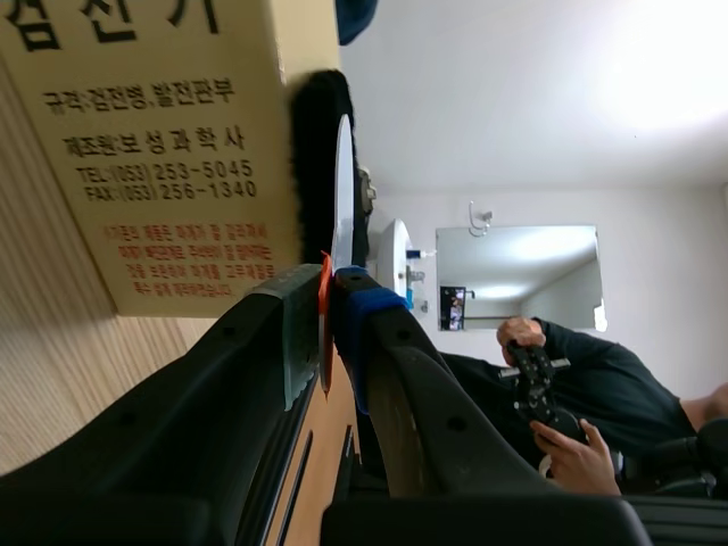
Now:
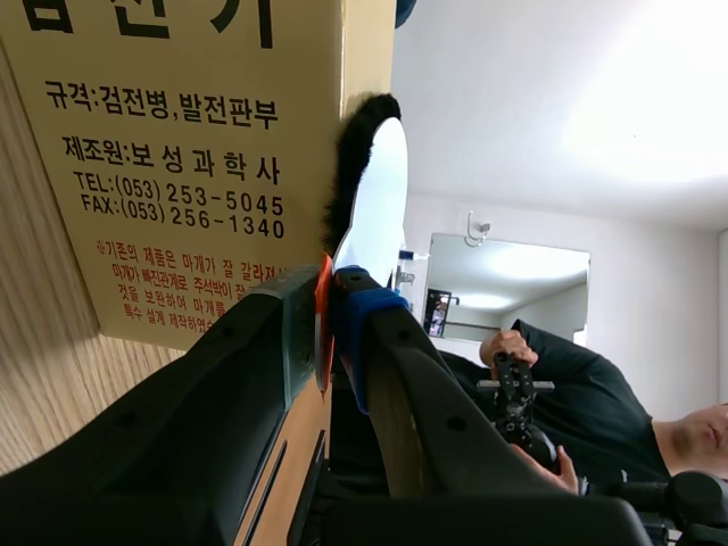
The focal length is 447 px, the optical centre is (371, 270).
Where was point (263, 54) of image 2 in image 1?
[213, 40]
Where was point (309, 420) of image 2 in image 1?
[336, 411]
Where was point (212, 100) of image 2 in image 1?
[178, 85]
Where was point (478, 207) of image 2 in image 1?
[478, 196]
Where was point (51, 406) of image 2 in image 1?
[84, 377]
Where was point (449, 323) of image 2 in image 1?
[468, 318]
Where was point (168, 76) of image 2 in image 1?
[142, 72]
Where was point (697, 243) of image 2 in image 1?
[703, 200]
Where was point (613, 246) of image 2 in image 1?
[618, 215]
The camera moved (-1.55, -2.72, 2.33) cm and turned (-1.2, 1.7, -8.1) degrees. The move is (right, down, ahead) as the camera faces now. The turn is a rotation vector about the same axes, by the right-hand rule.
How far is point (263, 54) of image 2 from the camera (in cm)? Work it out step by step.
Match in image 1: (213, 40)
Lens distortion: small
With the camera's turn undone = (213, 40) rotated by (1.2, -1.7, 8.1) degrees = (232, 4)
Shift in y = 4 - 54 = -50 px
Pixels from centre = 4 - 270 = -266 px
Depth = (focal length × move down - pixels from centre × move ahead) / shift = (447 × (-2.72) - (-266) × 2.33) / (-50) = (-1215.84 - (-619.78)) / (-50) = -596.06 / (-50) = 11.9 cm
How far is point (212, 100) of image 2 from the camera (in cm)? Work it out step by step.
Match in image 1: (178, 85)
Lens distortion: small
With the camera's turn undone = (178, 85) rotated by (1.2, -1.7, 8.1) degrees = (190, 45)
Shift in y = 45 - 100 = -55 px
Pixels from centre = 45 - 270 = -225 px
Depth = (focal length × move down - pixels from centre × move ahead) / shift = (447 × (-2.72) - (-225) × 2.33) / (-55) = (-1215.84 - (-524.25)) / (-55) = -691.59 / (-55) = 12.6 cm
